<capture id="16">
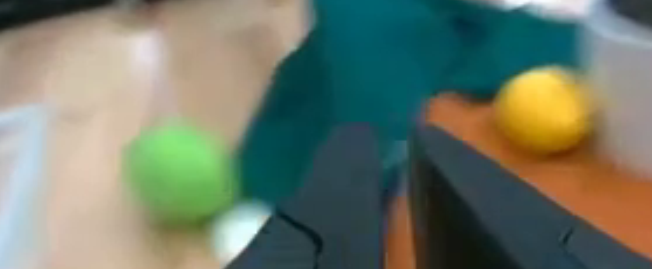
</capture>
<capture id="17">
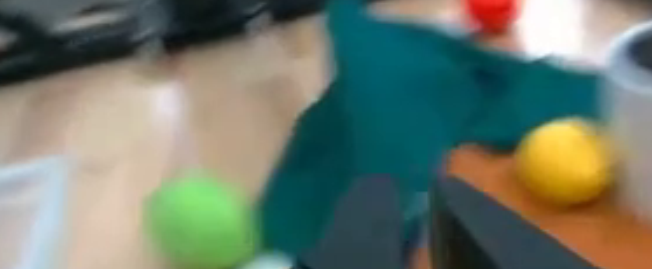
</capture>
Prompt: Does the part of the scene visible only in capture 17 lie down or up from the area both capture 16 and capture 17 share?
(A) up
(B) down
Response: (A)

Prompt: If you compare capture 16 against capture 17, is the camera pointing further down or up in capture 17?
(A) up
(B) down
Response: (A)

